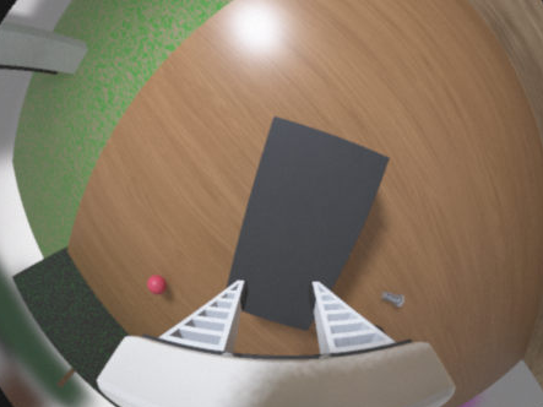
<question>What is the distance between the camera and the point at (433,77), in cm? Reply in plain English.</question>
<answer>Around 18.5 cm.</answer>
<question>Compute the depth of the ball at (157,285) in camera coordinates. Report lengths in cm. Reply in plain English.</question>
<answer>The camera is 30.3 cm from the ball at (157,285).</answer>
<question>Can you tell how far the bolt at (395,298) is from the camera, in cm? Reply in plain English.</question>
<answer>About 25.3 cm from the camera.</answer>
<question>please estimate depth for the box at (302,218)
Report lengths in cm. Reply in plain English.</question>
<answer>It's about 18.1 cm away.</answer>
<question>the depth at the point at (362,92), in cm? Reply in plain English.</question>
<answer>It's 21.3 cm away.</answer>
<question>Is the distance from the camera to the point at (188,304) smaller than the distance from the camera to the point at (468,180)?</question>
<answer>no</answer>
